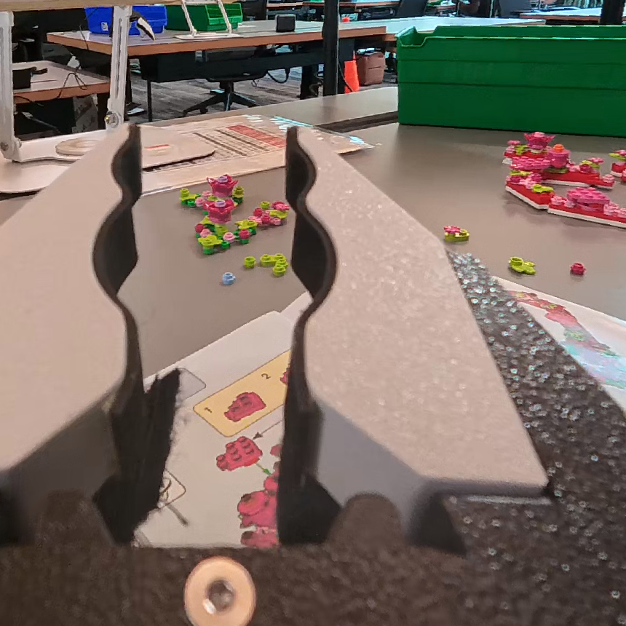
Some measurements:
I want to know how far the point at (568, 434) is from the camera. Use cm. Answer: Relative to the camera, the point at (568, 434) sits at a depth of 7.7cm.
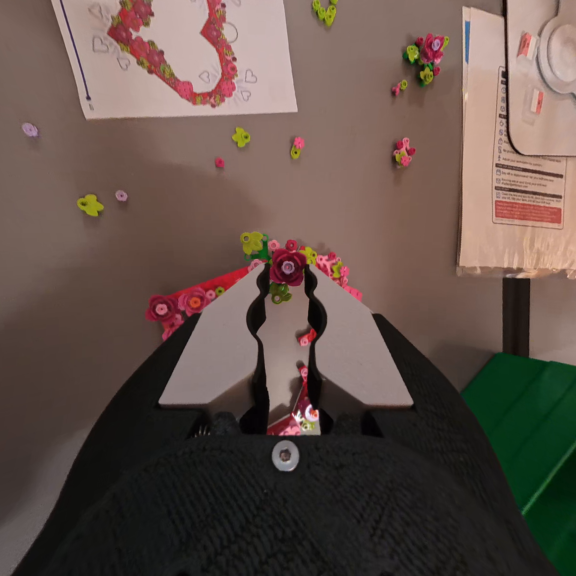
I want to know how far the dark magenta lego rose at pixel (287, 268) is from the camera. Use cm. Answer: Relative to the camera, the dark magenta lego rose at pixel (287, 268) sits at a depth of 14.1cm.
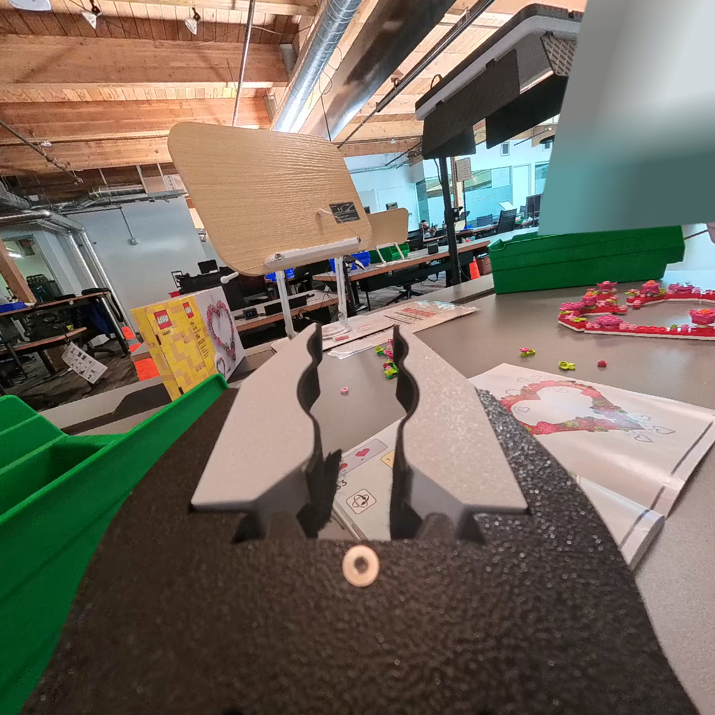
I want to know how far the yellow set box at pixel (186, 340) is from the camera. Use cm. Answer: Relative to the camera, the yellow set box at pixel (186, 340) sits at a depth of 38.2cm.
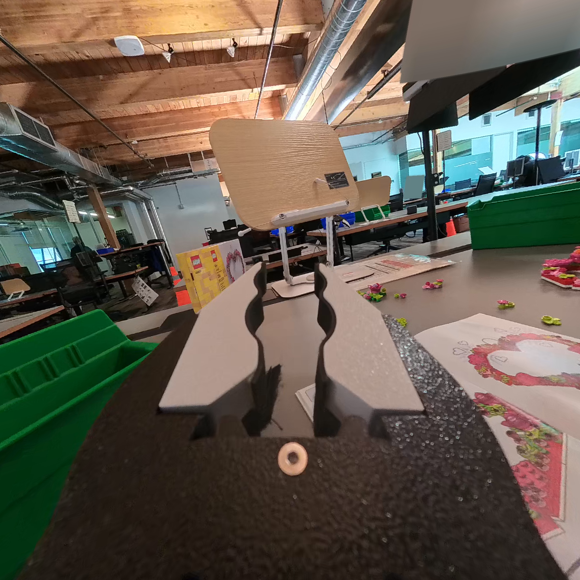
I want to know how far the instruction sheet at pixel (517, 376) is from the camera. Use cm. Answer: Relative to the camera, the instruction sheet at pixel (517, 376) sits at a depth of 19.3cm.
